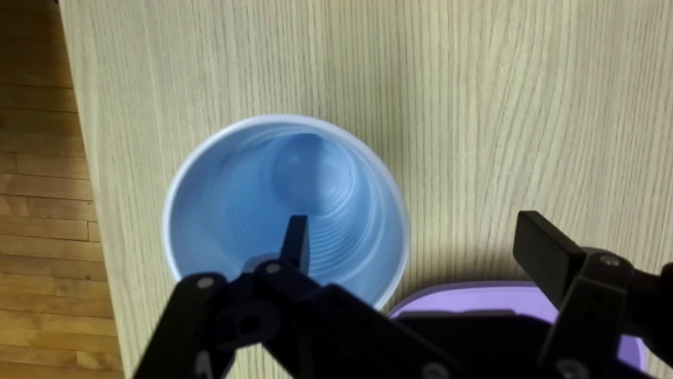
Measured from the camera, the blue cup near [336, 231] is 0.239 metres away.
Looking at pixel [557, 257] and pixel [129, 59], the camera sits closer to pixel [557, 257].
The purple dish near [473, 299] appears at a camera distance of 0.271 metres.
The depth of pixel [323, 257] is 0.222 metres.
